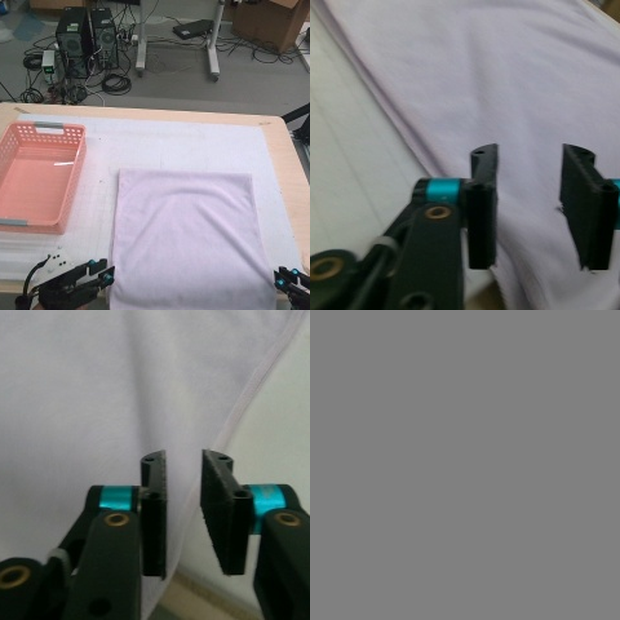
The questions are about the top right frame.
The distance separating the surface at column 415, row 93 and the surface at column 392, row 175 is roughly 6.7 centimetres.
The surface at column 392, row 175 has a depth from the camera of 14.9 centimetres.
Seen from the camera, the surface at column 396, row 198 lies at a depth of 14.1 centimetres.
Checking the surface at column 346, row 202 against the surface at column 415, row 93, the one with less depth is the surface at column 346, row 202.
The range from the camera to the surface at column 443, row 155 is 16.3 centimetres.
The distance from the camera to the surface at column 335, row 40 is 21.0 centimetres.
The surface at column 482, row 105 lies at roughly 20.2 centimetres from the camera.
